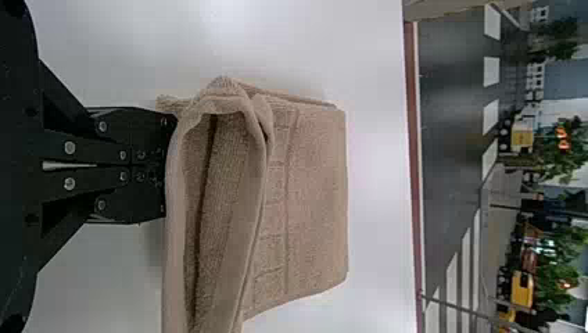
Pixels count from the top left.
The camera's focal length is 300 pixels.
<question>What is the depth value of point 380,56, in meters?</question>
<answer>0.45 meters from the camera.</answer>
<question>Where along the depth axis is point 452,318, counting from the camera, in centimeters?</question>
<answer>The depth is 449 centimeters.</answer>
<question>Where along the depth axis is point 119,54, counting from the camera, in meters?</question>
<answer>Roughly 0.18 meters.</answer>
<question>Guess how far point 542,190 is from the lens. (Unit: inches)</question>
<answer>Somewhere near 298 inches.</answer>
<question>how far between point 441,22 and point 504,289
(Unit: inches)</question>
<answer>It comes to 297 inches.</answer>
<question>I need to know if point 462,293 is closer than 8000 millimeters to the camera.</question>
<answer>Yep</answer>
